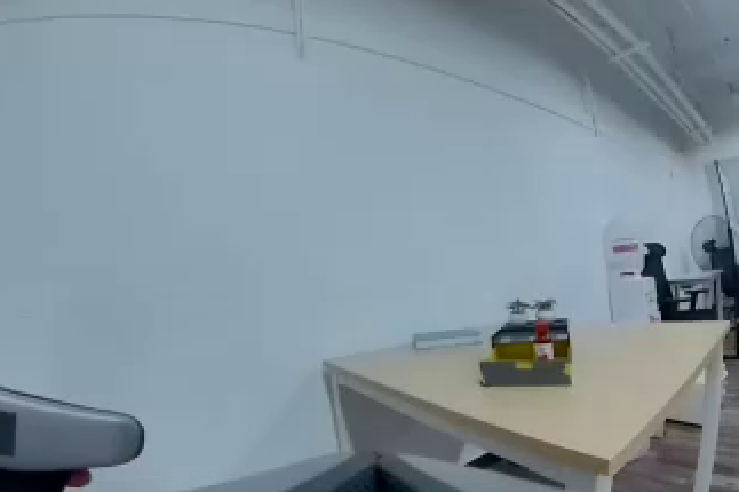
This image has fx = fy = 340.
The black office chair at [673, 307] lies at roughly 100.5 inches from the camera.
